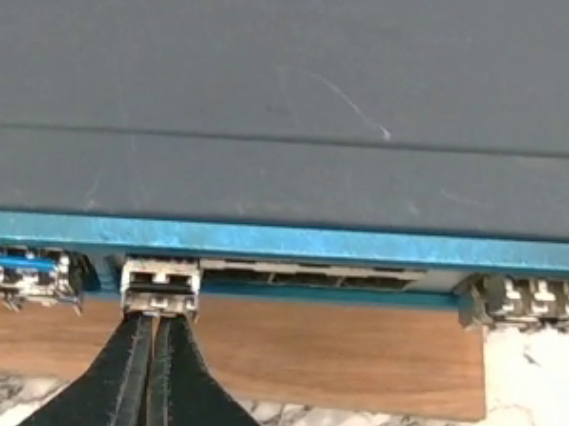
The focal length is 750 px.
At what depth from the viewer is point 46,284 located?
132 millimetres

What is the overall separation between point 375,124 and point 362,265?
0.03 meters

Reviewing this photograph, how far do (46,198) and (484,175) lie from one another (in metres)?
0.08

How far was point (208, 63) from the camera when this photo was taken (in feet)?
0.44

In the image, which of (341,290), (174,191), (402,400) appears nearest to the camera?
(174,191)

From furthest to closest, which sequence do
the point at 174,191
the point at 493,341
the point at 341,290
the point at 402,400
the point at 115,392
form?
the point at 493,341
the point at 402,400
the point at 341,290
the point at 174,191
the point at 115,392

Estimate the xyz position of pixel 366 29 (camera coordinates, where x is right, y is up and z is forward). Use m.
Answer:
(0.015, 0.034, 0.142)

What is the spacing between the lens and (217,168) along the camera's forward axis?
0.421 feet

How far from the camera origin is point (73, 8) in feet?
0.45

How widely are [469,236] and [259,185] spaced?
37 millimetres

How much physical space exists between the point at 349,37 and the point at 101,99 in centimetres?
4.7

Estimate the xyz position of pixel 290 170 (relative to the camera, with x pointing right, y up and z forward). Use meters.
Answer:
(0.001, 0.007, 0.130)

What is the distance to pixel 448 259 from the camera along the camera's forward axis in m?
0.13

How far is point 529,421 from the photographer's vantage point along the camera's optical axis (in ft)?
1.39

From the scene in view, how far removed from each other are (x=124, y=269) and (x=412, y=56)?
2.57 inches

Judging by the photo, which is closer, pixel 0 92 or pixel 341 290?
pixel 0 92

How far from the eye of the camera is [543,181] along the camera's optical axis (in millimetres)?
136

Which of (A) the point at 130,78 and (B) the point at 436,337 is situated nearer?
(A) the point at 130,78

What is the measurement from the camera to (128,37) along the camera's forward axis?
13.5 centimetres

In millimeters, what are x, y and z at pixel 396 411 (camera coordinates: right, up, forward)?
(59, -108, 409)

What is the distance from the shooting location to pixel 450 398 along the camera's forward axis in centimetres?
41.4

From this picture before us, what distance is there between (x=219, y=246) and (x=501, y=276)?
0.169 ft

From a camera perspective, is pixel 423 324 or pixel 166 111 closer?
pixel 166 111
